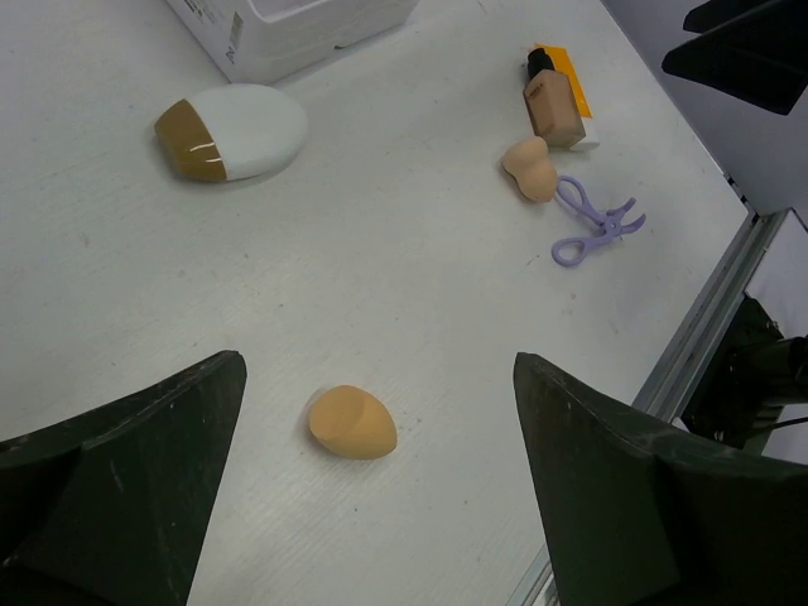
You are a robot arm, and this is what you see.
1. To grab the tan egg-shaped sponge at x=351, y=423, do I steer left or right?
Left
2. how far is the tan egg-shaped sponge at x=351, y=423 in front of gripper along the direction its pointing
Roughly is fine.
46 mm
